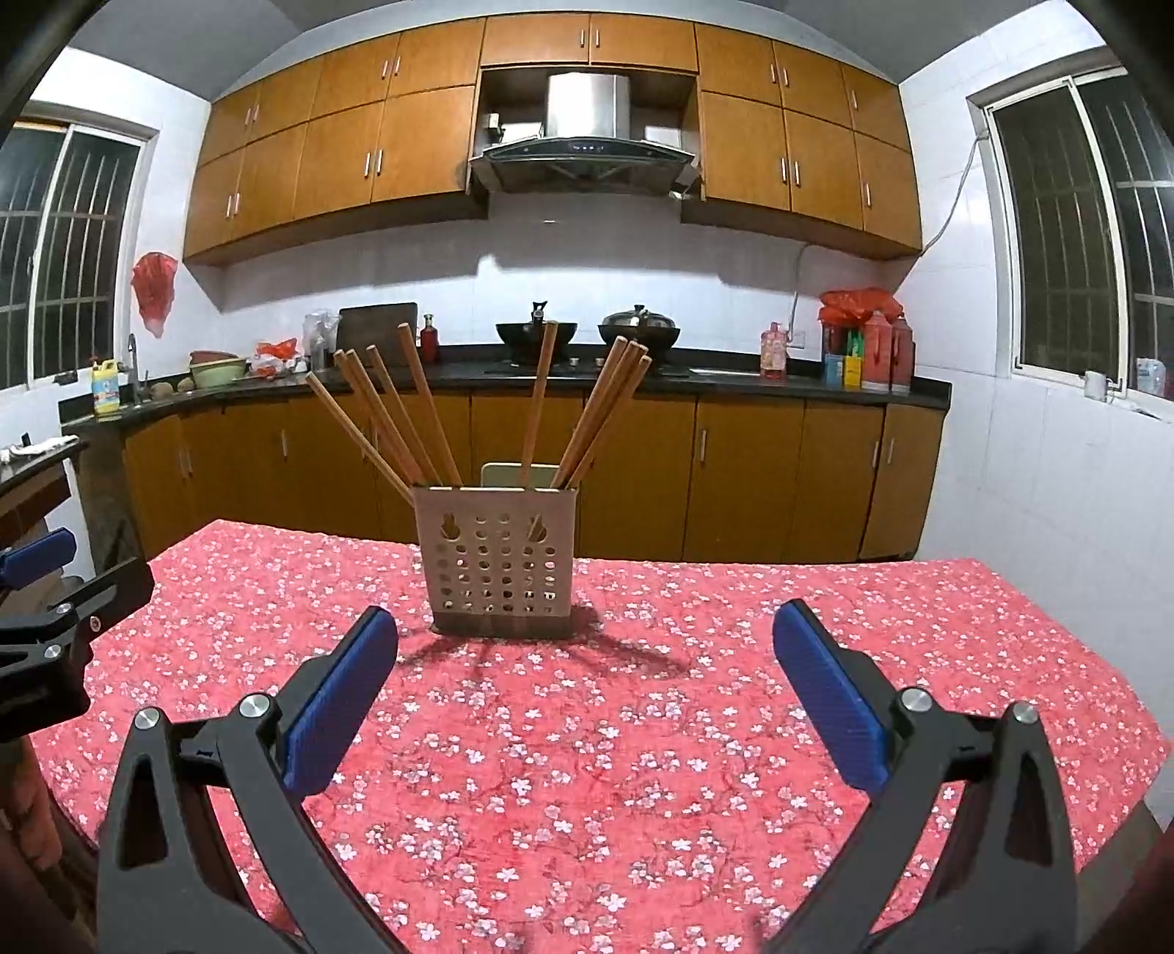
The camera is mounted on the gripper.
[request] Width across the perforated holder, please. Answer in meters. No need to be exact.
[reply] Around 0.13 metres.
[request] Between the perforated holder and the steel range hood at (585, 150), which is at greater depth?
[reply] The steel range hood.
